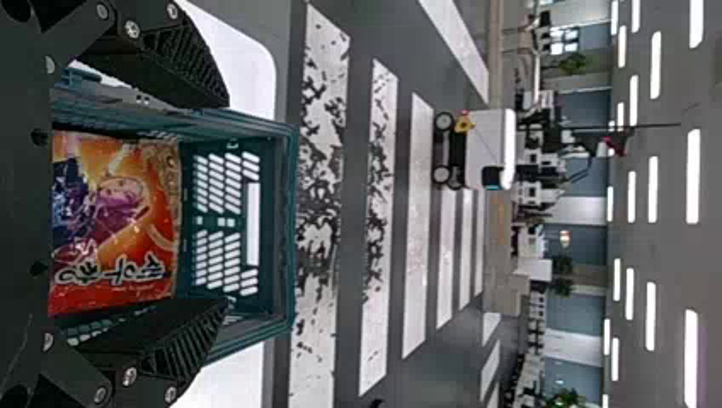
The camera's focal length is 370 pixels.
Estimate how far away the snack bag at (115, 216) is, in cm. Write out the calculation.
Actual size ~ 15.3 cm
Edges: (113, 304), (117, 140)
Apparent size = sqrt((117 - 113)**2 + (304 - 140)**2) = 164 px
Depth = focal length * actual size / apparent size = 370 * 15.3 / 164 = 34.5 cm
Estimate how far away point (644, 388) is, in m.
6.96
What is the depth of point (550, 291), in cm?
1222.7
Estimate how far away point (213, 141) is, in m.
0.42
